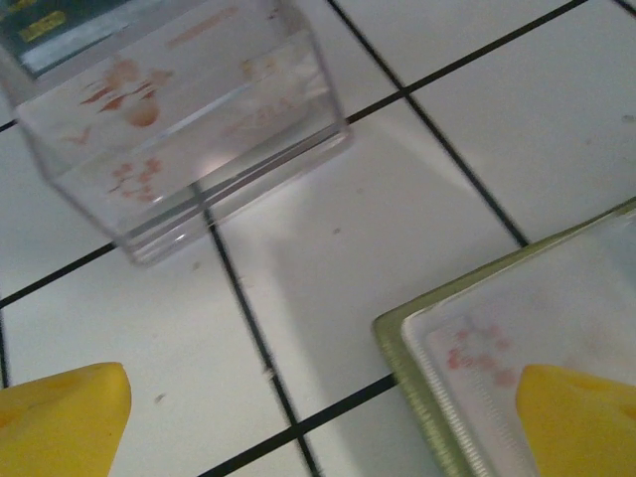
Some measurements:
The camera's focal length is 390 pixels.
Prompt: Mirror this picture across its vertical midline: is the box at pixel (x=189, y=129) now right or left of centre?
Response: right

Prompt: Could the gripper sweep through the whole left half of the photo and hit the part of the box at pixel (x=189, y=129)?
Response: yes

Prompt: For the holder at pixel (x=517, y=338) to come late in a sideways sweep across the picture, which side should the sweep start on, right or left?
Response: left

